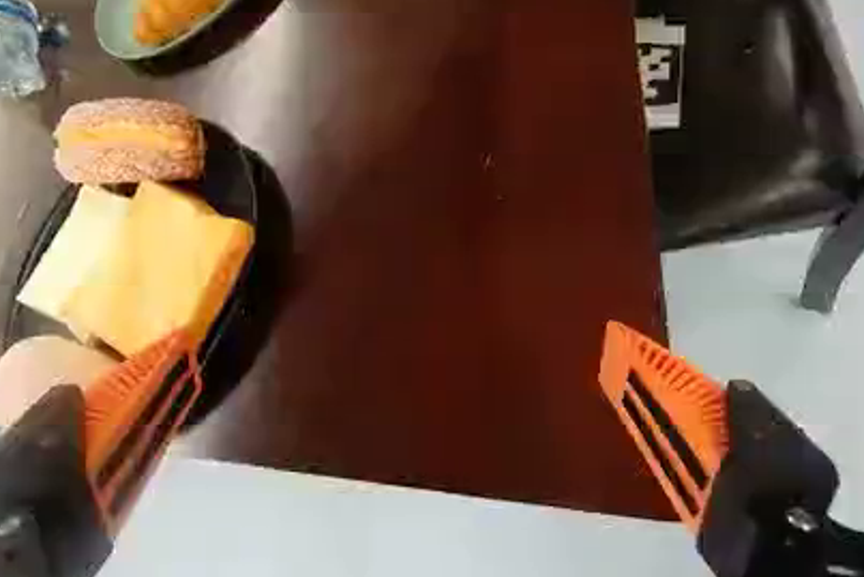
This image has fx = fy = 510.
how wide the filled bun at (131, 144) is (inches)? 2.4in
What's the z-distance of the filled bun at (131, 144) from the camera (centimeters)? 35.9cm
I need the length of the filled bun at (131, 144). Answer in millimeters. 116mm
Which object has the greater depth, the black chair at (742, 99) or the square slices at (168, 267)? the black chair
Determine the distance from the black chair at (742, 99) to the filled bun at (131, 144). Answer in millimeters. 593mm
